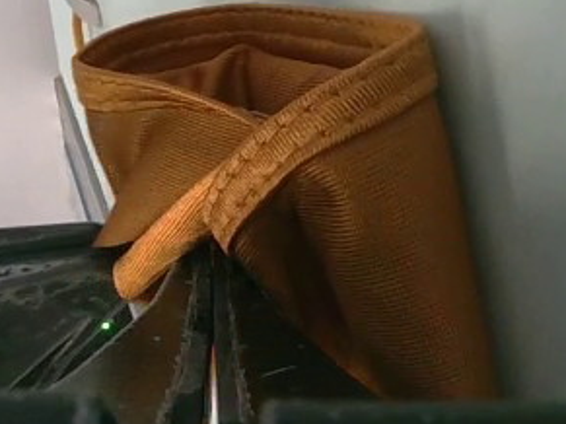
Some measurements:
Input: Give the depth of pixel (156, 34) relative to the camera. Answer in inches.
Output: About 5.7 inches
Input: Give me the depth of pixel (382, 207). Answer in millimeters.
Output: About 104 millimeters
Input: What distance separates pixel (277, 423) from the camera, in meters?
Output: About 0.036 meters
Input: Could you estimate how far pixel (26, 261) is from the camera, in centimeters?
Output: About 14.4 centimeters
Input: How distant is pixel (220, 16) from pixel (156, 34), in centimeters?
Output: About 1.4 centimeters
